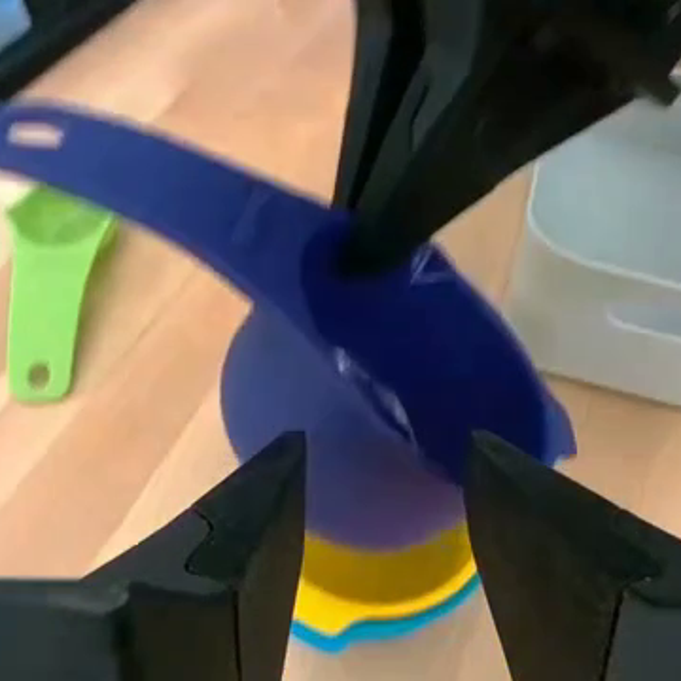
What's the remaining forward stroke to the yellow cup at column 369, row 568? 51 millimetres
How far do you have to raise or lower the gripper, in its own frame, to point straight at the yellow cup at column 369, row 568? down 68 millimetres
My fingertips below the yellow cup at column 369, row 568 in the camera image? no
